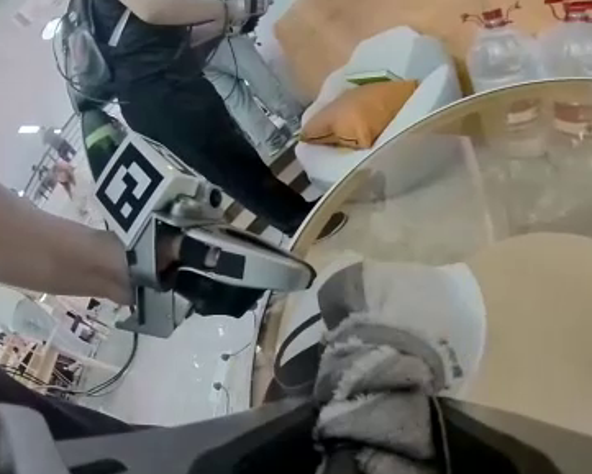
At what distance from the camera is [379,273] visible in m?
0.11

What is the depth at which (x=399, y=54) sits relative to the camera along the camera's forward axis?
3.194ft

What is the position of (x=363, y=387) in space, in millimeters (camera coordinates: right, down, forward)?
(22, 55, 77)

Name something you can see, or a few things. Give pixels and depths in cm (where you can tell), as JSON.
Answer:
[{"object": "cloth", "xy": [371, 382], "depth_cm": 7.7}, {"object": "plate", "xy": [440, 302]}]

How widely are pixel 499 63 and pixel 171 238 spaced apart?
947 mm

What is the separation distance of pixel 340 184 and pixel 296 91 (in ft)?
6.71

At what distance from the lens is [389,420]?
67mm

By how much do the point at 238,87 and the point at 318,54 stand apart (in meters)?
0.65

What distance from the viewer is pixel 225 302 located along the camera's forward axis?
0.812 ft

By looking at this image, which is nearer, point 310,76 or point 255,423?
point 255,423

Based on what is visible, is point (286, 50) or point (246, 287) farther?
point (286, 50)

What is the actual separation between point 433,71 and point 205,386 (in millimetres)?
1660

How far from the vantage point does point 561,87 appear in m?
0.19

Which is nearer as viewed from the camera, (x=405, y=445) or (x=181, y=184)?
(x=405, y=445)

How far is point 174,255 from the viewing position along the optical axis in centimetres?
20.3

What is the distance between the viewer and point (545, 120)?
23.9 centimetres

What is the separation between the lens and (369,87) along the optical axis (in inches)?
39.27

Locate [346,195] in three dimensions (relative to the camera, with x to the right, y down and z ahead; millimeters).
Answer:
(72, -61, 356)
